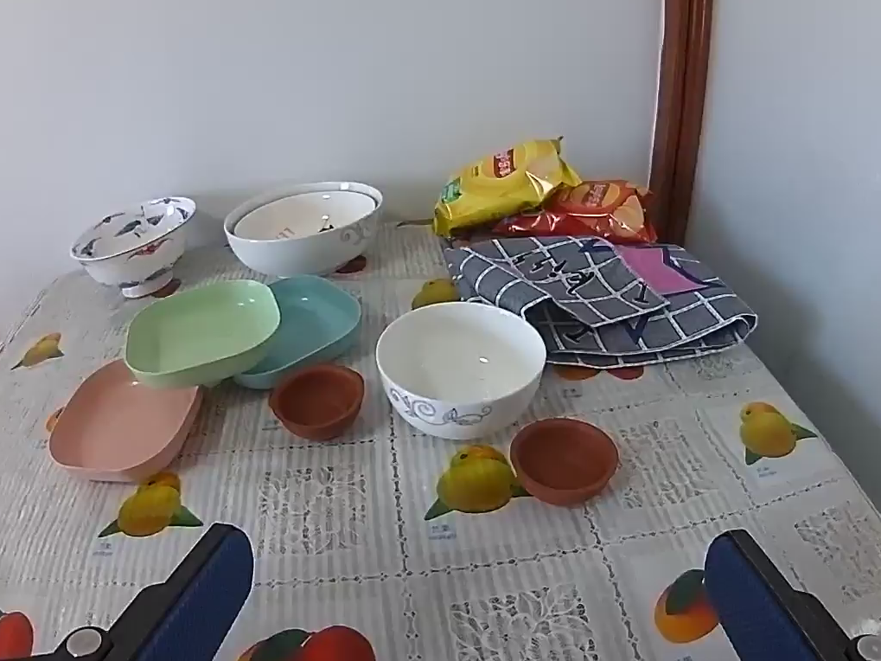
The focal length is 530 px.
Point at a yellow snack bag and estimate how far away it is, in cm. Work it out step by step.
Pixel: (510, 181)
Edge pixels: (434, 212), (565, 160)
Apparent span = √((565 − 434)² + (212 − 160)²) = 141 px
Physical span ≈ 16.8 cm
Depth = focal length × physical span ÷ apparent span = 530 × 16.8 ÷ 141 = 63.1 cm
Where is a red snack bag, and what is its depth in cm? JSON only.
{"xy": [606, 208], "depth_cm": 59.8}
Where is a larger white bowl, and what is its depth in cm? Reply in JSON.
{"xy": [462, 364], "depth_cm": 42.9}
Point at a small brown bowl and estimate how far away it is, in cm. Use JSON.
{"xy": [563, 458], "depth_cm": 36.3}
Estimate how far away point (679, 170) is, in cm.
73.0
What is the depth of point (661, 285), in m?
0.512
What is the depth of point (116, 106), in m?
0.539
